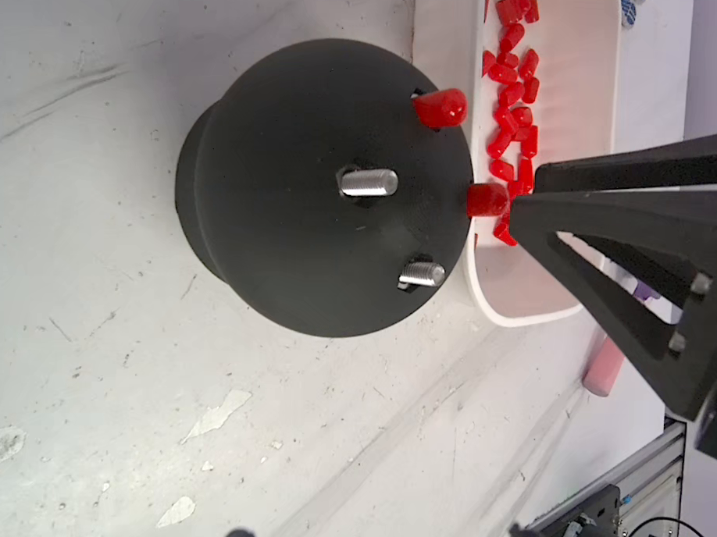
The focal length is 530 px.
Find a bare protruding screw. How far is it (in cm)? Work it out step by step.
Pixel: (365, 183)
Edges: (338, 183), (397, 183)
Span in pixels = 397 − 338 = 59 px
True span ≈ 1.9 cm
Depth = focal length × true span ÷ span in pixels = 530 × 1.9 ÷ 59 = 17.1 cm
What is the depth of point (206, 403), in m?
0.264
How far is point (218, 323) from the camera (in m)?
0.264
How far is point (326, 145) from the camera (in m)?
0.176
